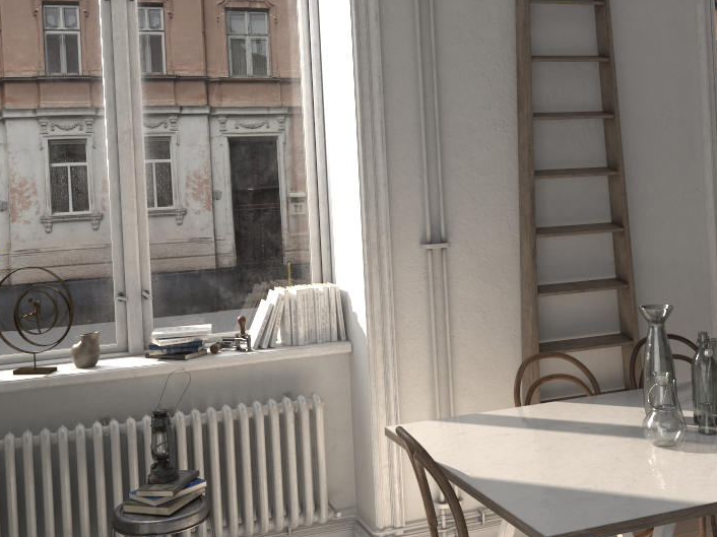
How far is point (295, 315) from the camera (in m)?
3.982
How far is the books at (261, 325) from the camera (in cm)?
395.2
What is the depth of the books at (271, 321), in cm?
396.1
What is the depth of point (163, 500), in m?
3.241
